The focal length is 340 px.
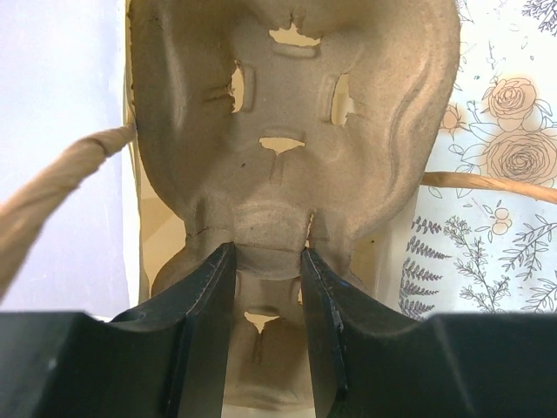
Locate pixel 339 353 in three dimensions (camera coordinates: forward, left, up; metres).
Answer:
(0.066, -0.013, -0.028)

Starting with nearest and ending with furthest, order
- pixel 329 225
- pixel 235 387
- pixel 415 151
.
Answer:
pixel 415 151
pixel 329 225
pixel 235 387

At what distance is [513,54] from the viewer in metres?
0.221

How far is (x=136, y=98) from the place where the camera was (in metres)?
0.112

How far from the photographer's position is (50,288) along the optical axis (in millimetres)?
454

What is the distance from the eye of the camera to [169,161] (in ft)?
0.415

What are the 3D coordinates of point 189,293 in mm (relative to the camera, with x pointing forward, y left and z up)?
(90, 22, -21)

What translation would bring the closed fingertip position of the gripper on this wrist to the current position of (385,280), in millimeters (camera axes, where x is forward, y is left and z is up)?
(11, -55, -14)

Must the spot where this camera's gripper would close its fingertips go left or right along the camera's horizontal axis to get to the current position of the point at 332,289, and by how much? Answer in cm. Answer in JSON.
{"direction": "right", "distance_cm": 1.8}

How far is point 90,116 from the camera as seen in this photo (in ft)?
1.599

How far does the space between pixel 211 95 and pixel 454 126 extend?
0.635 ft

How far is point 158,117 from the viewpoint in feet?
0.388

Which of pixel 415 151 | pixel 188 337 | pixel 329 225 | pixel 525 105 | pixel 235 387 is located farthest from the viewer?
pixel 525 105

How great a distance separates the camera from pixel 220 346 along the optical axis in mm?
105

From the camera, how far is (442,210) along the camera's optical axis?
10.21 inches

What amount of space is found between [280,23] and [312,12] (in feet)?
0.044

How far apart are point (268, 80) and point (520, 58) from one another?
183 mm

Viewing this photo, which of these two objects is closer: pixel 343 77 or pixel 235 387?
pixel 343 77

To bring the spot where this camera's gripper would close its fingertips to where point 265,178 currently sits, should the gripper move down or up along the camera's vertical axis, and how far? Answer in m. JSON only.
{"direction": "up", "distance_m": 0.032}

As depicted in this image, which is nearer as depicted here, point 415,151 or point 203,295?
point 203,295

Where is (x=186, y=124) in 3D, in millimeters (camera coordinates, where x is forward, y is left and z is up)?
(125, 31, 32)

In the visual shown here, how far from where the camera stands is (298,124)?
15.6 cm

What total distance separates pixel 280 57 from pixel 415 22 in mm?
56

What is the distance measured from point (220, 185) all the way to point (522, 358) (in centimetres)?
12.1

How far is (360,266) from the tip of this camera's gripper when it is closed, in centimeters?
4.6

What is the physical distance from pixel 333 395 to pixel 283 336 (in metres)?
0.126

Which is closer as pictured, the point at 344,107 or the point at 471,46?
the point at 344,107
